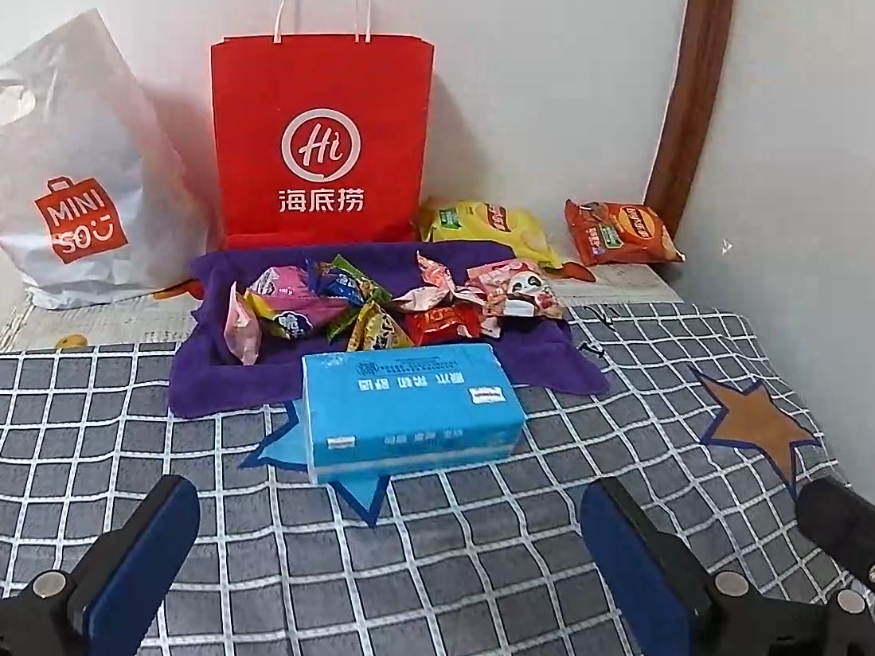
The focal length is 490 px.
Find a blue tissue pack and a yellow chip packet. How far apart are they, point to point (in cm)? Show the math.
Blue tissue pack: pixel (411, 413), depth: about 33.8 cm
Yellow chip packet: pixel (490, 226), depth: about 62.5 cm
Difference across the image: about 23.6 cm
Depth difference = 62.5 - 33.8 = 28.7 cm
Total distance = sqrt(difference across the image^2 + depth difference^2) = sqrt(23.6^2 + 28.7^2) = 37.2 cm
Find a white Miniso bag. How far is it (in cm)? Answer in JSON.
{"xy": [68, 174], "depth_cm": 38.9}
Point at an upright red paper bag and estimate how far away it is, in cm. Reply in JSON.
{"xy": [321, 138], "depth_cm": 48.7}
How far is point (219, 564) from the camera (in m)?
0.291
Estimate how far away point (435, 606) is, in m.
0.279
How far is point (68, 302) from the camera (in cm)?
48.4
